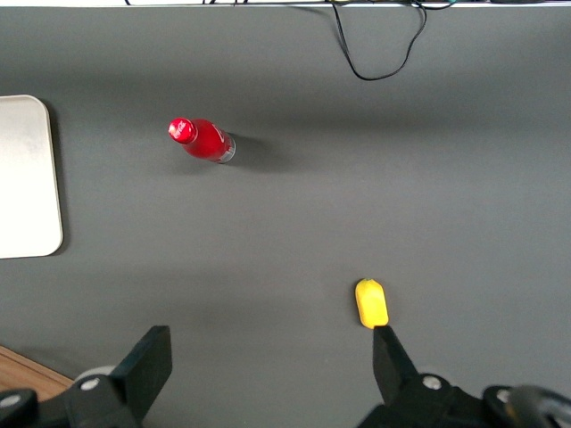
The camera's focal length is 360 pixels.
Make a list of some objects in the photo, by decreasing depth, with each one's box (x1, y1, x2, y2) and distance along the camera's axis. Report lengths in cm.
- yellow plastic object: [355, 279, 389, 329], 58.1 cm
- red bottle: [169, 118, 236, 163], 43.2 cm

